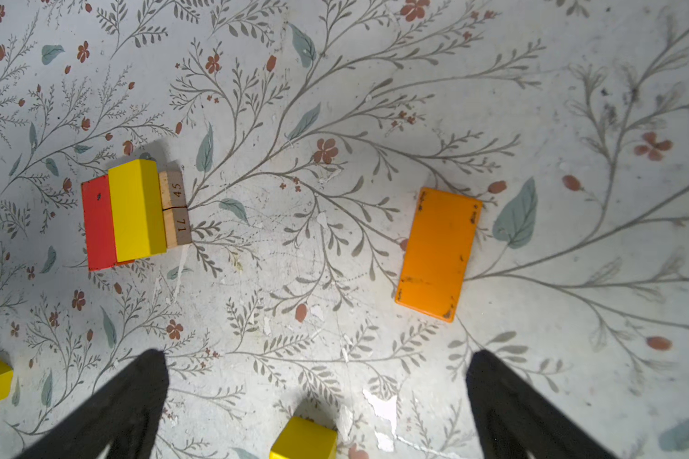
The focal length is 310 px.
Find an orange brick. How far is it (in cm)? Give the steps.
Position in the image: (448, 215)
Endpoints: (422, 312), (452, 194)
Apparent size = √((452 - 422)² + (312 - 194)²) = 122 px
True size ≈ 5.7 cm
Distance = focal length × true size / apparent size = 310 × 5.7 / 122 = 14.5 cm
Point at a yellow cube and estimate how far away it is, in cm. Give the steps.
Position in the image: (304, 448)
Endpoints: (273, 444), (336, 444)
Apparent size = 336 - 273 = 63 px
True size ≈ 3.4 cm
Distance = focal length × true size / apparent size = 310 × 3.4 / 63 = 16.7 cm
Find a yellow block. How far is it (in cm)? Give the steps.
Position in the image: (136, 200)
Endpoints: (131, 161), (142, 258)
Apparent size = √((142 - 131)² + (258 - 161)²) = 98 px
True size ≈ 6.0 cm
Distance = focal length × true size / apparent size = 310 × 6.0 / 98 = 19.0 cm
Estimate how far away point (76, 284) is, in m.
0.263
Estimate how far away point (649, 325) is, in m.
0.134
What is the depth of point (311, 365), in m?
0.188
